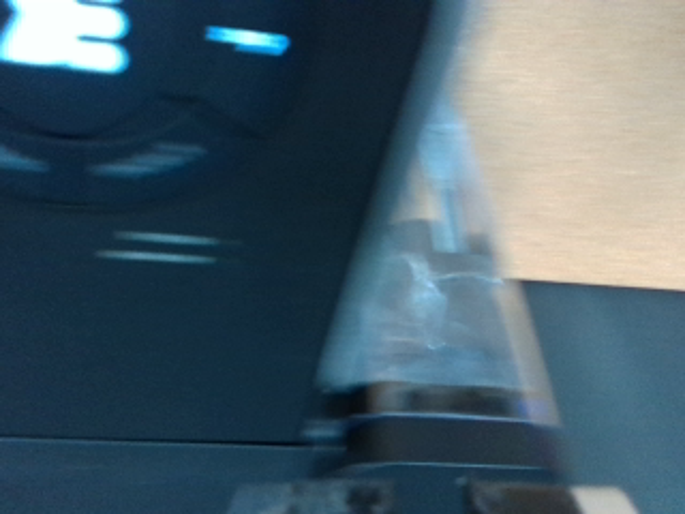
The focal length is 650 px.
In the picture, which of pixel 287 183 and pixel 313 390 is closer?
pixel 287 183

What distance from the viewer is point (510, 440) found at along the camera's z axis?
0.639 ft

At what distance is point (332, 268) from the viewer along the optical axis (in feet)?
0.424

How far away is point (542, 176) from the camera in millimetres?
498

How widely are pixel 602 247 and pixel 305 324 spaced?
18.44 inches

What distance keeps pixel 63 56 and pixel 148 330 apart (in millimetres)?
60

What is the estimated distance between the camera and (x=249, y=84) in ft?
0.332

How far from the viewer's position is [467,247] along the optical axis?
27.1cm

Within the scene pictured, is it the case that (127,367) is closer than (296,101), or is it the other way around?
(296,101)

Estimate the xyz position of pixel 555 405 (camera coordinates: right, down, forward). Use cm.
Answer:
(14.7, 10.9, 48.1)

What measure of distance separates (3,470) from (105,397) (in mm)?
42

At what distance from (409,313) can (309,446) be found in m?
0.076

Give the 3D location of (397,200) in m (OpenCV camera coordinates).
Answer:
(0.008, -0.010, 0.120)

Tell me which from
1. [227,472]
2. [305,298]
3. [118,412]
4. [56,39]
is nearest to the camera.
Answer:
[56,39]

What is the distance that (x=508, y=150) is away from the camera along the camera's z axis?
48.0cm

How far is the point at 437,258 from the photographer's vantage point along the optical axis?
25.9cm

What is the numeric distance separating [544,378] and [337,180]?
42.5 centimetres

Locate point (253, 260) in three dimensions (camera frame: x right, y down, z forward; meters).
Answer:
(-0.019, 0.001, 0.126)

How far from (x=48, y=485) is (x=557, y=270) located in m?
0.472

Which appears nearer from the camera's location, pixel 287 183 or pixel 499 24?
pixel 287 183

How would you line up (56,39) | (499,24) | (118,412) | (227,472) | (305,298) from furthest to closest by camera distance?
(499,24) → (227,472) → (118,412) → (305,298) → (56,39)

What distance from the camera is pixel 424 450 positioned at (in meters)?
0.187

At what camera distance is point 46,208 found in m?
0.114
